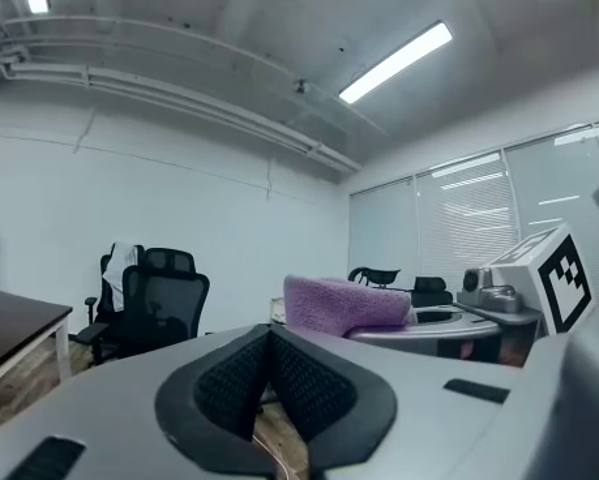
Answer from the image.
What's the camera-distance offset of the spot at pixel (407, 95) beyond the spot at pixel (108, 308)?
1.09 metres.
Do you think the spot at pixel (111, 99) or the spot at pixel (346, 63) is closer to the camera?
The spot at pixel (111, 99).
Of the spot at pixel (183, 367) and the spot at pixel (86, 253), which lies nearer to the camera?
The spot at pixel (183, 367).
distance the spot at pixel (108, 308) and the spot at pixel (272, 226)
2.10 metres.
What's the range from the camera to the spot at pixel (272, 226)?
2.61 metres.
What's the as-the-crow-flies distance from the spot at pixel (111, 99) to the spot at pixel (86, 253)?
1.92 metres.
